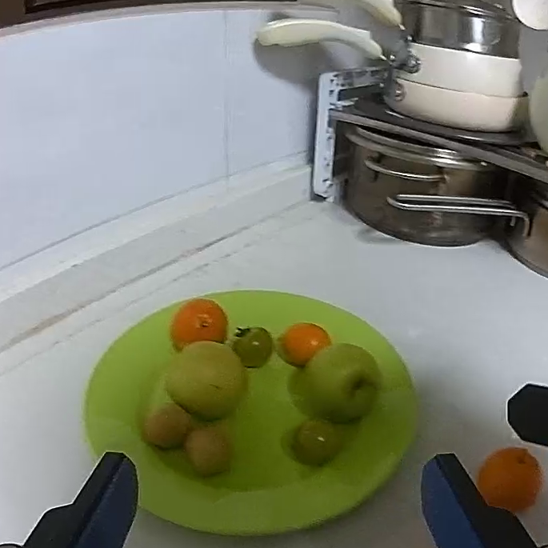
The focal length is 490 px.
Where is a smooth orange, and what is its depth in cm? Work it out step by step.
Location: (198, 322)
Opposite edges: (171, 326), (227, 317)
Apparent span = sqrt((227 - 171)^2 + (326 - 317)^2) = 57 px
True span ≈ 4.2 cm
Distance = focal length * true span / apparent span = 490 * 4.2 / 57 = 36.1 cm
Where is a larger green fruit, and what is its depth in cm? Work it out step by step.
Location: (206, 380)
Opposite edges: (174, 357), (239, 400)
Apparent span = sqrt((239 - 174)^2 + (400 - 357)^2) = 78 px
True span ≈ 4.9 cm
Distance = focal length * true span / apparent span = 490 * 4.9 / 78 = 30.8 cm
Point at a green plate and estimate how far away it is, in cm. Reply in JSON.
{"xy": [269, 491], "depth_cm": 26.9}
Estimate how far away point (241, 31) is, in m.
0.43
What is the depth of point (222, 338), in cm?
35.8
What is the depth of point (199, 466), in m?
0.28
